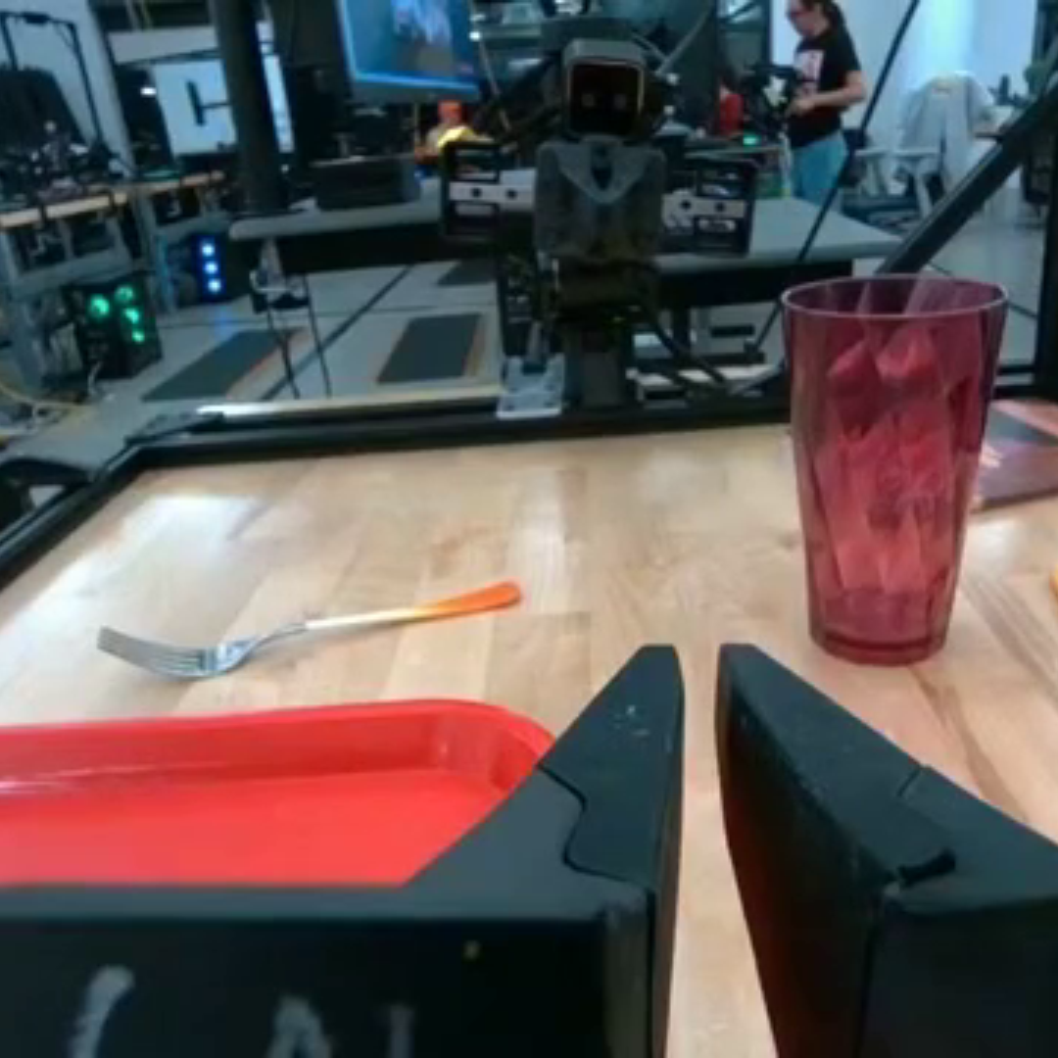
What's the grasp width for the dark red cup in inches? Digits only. 2.9
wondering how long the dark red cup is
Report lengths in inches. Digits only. 6.9
